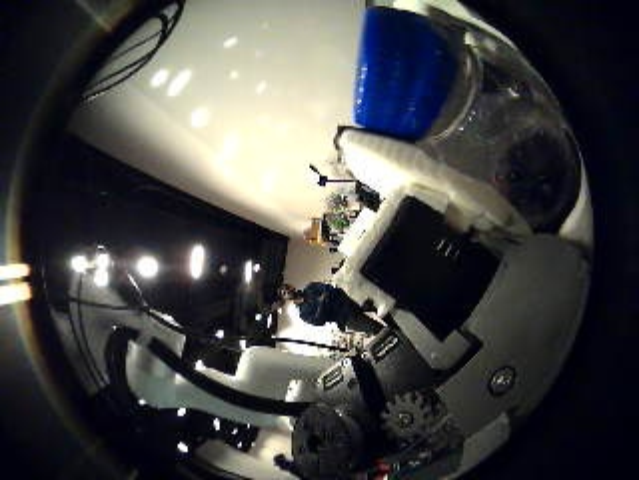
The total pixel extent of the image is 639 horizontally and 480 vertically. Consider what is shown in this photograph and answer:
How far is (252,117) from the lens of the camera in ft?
2.64

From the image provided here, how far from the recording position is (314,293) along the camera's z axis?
1.74 metres

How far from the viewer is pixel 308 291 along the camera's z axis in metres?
1.78

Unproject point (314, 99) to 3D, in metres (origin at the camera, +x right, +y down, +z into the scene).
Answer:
(-0.017, -0.752, 0.657)

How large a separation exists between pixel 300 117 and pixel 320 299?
1.68 m

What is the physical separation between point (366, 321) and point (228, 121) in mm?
2269

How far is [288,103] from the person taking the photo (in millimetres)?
695

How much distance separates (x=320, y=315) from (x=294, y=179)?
151.8cm

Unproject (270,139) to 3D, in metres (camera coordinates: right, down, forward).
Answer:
(-0.361, -0.754, 1.032)

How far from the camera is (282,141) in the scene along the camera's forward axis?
1.04 m

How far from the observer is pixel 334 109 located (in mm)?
709

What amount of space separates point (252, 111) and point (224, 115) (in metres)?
0.23

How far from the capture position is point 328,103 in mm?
672

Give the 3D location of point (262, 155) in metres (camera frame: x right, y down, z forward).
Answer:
(-0.497, -0.743, 1.248)

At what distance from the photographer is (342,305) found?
1633 mm

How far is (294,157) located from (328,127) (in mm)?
468

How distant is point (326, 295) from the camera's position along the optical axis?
5.442 feet

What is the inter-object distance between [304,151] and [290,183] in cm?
62.8
